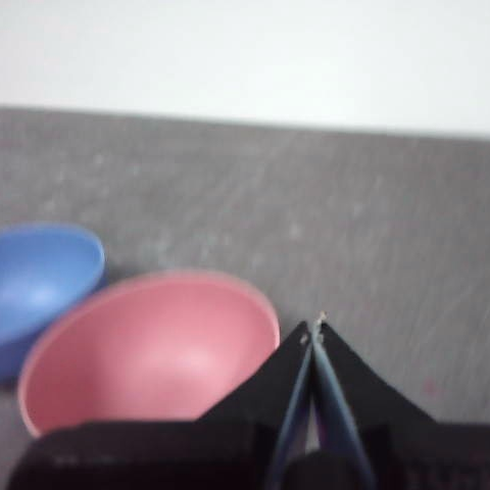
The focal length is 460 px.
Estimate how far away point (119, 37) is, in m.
0.788
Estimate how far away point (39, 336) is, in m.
0.307
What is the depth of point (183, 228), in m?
0.526
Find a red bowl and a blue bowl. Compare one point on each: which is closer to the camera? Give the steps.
Red bowl: at (158, 346), depth ≈ 34.1 cm
Blue bowl: at (38, 270), depth ≈ 40.4 cm
Compare the depths: 34.1 < 40.4
Answer: red bowl
